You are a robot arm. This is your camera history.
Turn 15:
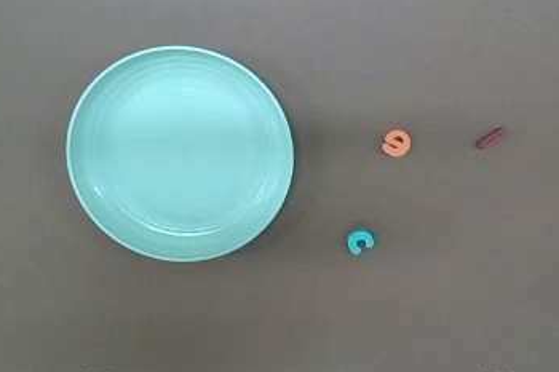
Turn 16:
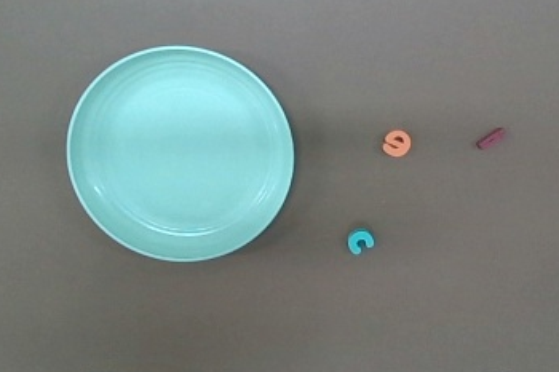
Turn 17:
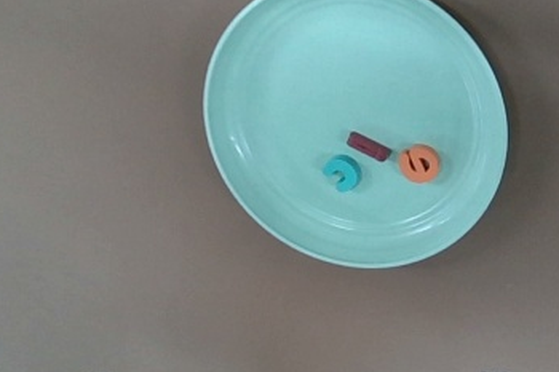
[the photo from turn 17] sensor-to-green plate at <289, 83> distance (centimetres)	41.3
